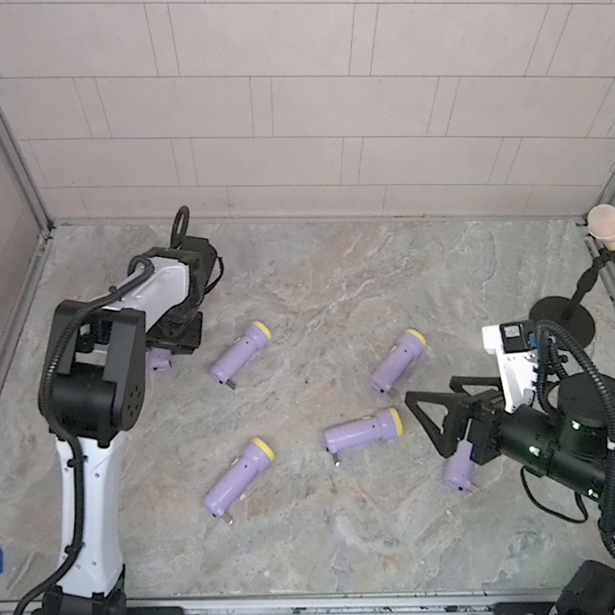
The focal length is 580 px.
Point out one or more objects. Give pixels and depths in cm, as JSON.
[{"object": "purple flashlight", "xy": [257, 456], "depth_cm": 85.6}, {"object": "purple flashlight", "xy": [413, 344], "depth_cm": 98.4}, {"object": "black round stand base", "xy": [565, 311], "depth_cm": 102.5}, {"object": "purple flashlight", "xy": [338, 438], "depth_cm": 87.8}, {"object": "beige microphone on stand", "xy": [607, 222], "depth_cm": 82.3}]
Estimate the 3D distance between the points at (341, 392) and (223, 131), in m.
0.523
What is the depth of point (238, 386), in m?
0.968
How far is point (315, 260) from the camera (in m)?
1.145
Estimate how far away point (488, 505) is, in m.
0.848
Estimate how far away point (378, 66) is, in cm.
98.8
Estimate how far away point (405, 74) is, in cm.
100.1
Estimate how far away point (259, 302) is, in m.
1.082
